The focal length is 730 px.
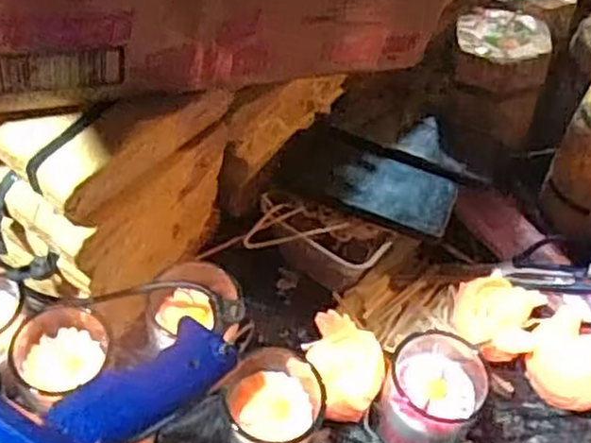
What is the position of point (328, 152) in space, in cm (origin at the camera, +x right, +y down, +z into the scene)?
(2.9, -6.2, 65.9)

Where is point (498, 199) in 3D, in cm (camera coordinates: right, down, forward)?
(19.1, -2.1, 70.0)

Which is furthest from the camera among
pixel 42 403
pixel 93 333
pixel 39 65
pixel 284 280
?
pixel 284 280

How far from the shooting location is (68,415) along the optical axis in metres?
0.439

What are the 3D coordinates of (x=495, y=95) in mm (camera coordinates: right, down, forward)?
(192, -121, 708)

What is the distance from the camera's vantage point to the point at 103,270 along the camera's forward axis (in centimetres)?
53.2

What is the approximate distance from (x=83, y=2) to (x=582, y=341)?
0.469 metres

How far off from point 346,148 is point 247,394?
0.805 feet

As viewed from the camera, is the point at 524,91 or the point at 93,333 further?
the point at 524,91

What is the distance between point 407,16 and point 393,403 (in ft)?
0.912

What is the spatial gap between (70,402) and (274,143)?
0.984 feet

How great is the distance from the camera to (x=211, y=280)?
0.575m

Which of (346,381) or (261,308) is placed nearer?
(346,381)

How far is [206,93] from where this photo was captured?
50.6 cm

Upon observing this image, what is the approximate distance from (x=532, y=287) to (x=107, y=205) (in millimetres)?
377

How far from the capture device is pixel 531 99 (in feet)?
2.307

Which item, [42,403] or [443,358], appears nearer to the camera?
[42,403]

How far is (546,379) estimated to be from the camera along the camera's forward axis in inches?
23.43

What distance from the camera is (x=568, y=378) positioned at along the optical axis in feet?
1.920

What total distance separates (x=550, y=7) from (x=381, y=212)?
0.291 m

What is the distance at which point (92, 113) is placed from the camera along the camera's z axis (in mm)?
482

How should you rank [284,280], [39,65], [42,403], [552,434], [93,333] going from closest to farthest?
[39,65], [42,403], [93,333], [552,434], [284,280]

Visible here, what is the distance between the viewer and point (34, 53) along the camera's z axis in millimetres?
426
